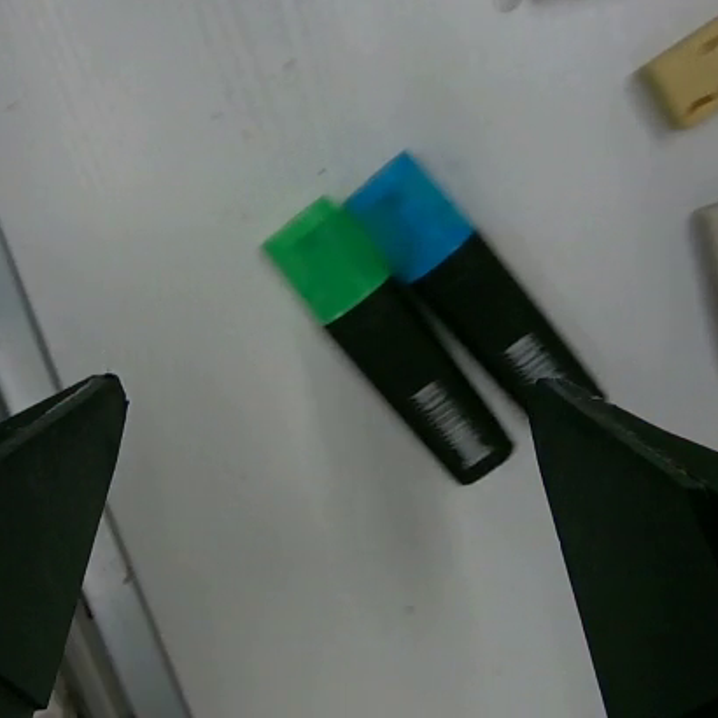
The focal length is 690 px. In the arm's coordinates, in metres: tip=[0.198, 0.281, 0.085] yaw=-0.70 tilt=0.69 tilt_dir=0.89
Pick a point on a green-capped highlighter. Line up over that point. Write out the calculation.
Green-capped highlighter: at (323, 253)
Where the gripper would land: (329, 326)
Error right in the picture ≈ -0.002 m
Error up in the picture ≈ 0.023 m
Picture right, in the arm's axes = (cos(yaw), sin(yaw)) = (cos(-0.70), sin(-0.70)) = (0.765, -0.644)
Picture up, in the arm's axes = (-sin(yaw), cos(yaw)) = (0.644, 0.765)
Move = error right × picture right + error up × picture up = -0.002 × (0.765, -0.644) + 0.023 × (0.644, 0.765) = (0.013, 0.019) m
Goal = tip + move = (0.198, 0.281) + (0.013, 0.019) = (0.211, 0.300) m
Length of the move = √(0.013² + 0.019²) = 0.023 m
Already lined up (within 0.02 m)? 0.023 ≥ 0.02, so no
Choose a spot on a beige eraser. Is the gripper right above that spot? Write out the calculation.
Beige eraser: at (717, 65)
Where the gripper would land: (329, 326)
Error right in the picture ≈ 0.111 m
Error up in the picture ≈ 0.076 m
Picture right, in the arm's axes = (cos(yaw), sin(yaw)) = (cos(-0.70), sin(-0.70)) = (0.765, -0.644)
Picture up, in the arm's axes = (-sin(yaw), cos(yaw)) = (0.644, 0.765)
Move = error right × picture right + error up × picture up = 0.111 × (0.765, -0.644) + 0.076 × (0.644, 0.765) = (0.134, -0.013) m
Goal = tip + move = (0.198, 0.281) + (0.134, -0.013) = (0.332, 0.268) m
Length of the move = √(0.134² + (-0.013)²) = 0.135 m
Lined up (within 0.02 m)? 0.135 ≥ 0.02, so no
